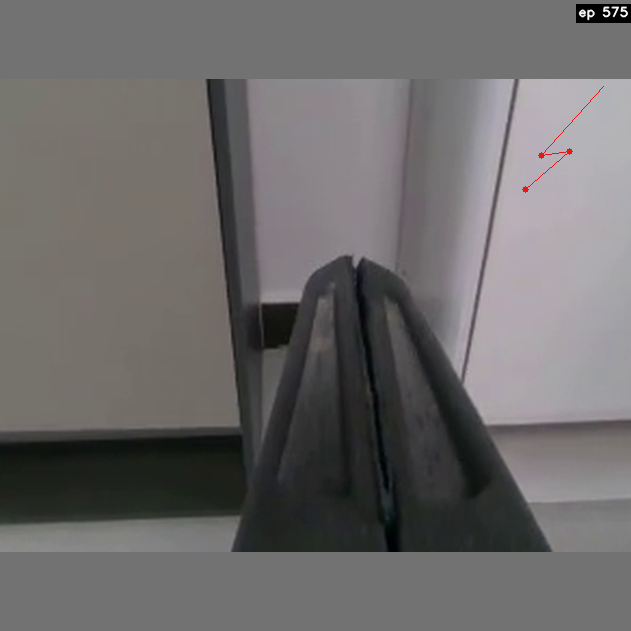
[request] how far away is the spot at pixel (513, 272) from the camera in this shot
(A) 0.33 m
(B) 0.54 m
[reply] (B) 0.54 m
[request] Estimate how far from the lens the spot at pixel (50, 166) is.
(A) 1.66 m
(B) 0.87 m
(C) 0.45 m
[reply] (C) 0.45 m
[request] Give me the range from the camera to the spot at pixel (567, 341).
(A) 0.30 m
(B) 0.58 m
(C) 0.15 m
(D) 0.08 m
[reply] (B) 0.58 m
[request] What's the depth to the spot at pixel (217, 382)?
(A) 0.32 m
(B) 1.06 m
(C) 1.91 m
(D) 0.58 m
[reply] (D) 0.58 m
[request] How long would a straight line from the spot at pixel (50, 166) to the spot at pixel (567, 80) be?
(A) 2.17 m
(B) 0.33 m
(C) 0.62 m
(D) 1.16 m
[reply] (B) 0.33 m
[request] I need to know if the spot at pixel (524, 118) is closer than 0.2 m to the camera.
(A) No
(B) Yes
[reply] (A) No
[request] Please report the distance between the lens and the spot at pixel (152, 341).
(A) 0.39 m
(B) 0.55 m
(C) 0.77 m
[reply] (B) 0.55 m
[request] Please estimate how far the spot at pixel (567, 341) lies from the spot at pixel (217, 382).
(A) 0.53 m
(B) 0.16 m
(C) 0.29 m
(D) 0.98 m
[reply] (C) 0.29 m
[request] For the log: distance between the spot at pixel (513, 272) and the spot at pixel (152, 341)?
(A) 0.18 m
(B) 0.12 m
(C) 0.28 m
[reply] (C) 0.28 m
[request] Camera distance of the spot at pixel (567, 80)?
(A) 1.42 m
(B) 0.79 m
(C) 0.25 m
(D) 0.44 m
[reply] (D) 0.44 m
